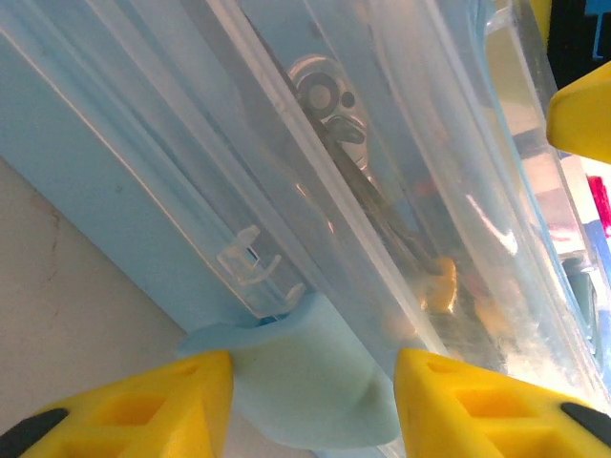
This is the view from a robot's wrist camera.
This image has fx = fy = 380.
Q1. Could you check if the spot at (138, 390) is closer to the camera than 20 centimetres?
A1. Yes.

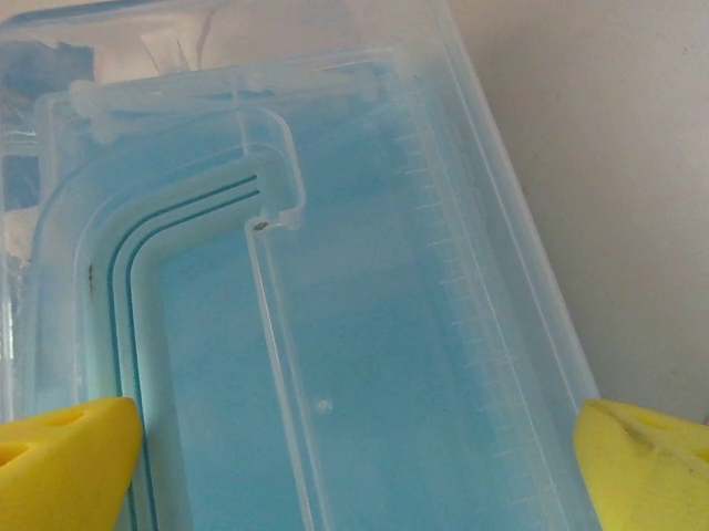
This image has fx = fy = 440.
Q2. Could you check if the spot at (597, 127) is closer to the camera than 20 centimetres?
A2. Yes.

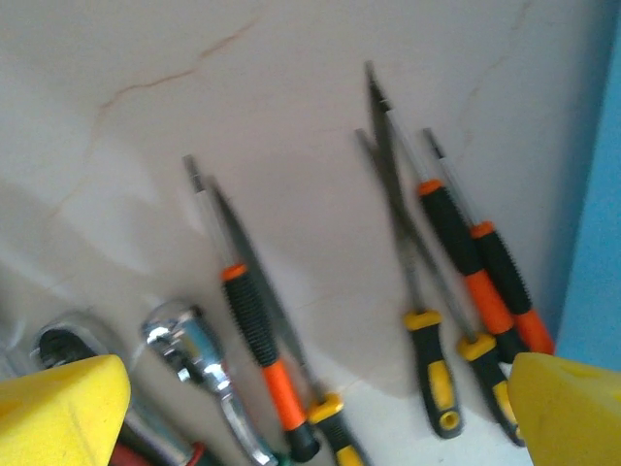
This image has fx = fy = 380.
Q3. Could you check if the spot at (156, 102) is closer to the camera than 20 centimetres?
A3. Yes.

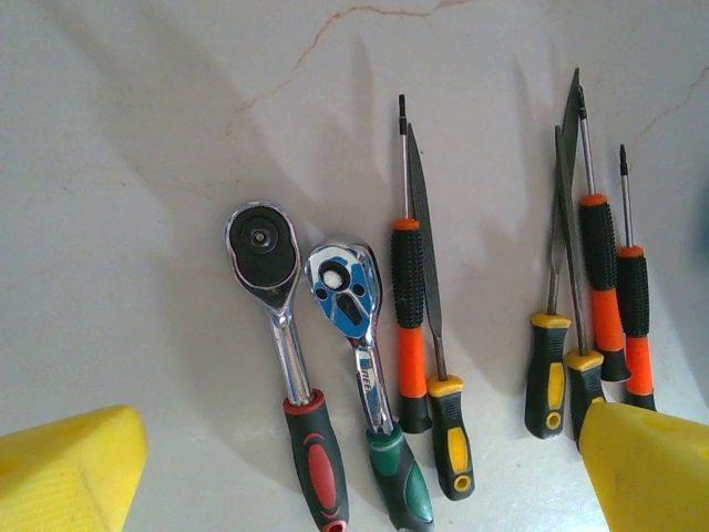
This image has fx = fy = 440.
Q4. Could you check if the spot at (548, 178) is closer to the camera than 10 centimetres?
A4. No.

